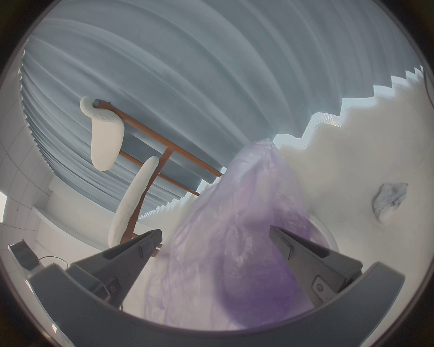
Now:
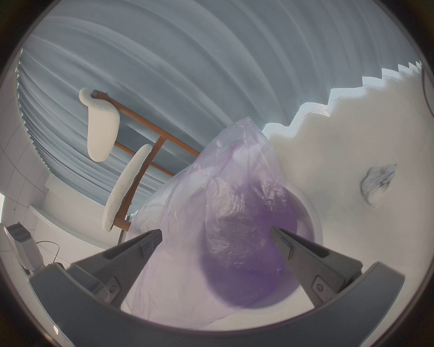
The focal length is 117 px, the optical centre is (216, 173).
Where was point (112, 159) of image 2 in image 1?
[116, 167]
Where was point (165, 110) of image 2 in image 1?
[172, 120]
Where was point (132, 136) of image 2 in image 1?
[137, 145]
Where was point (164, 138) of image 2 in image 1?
[172, 149]
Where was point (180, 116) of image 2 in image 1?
[188, 127]
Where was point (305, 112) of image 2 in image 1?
[316, 123]
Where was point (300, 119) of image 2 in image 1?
[311, 130]
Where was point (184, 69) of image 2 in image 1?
[192, 78]
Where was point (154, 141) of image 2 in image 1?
[160, 152]
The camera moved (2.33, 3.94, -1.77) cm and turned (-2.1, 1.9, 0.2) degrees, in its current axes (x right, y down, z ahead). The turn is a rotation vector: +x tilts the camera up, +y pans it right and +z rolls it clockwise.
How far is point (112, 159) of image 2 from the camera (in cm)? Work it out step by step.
Same point in image 1: (116, 167)
Lens distortion: too large to triangulate
Depth by eye ≈ 71.9 cm
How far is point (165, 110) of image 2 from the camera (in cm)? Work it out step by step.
Same point in image 1: (172, 120)
Lens distortion: too large to triangulate
Depth by eye ≈ 44.5 cm
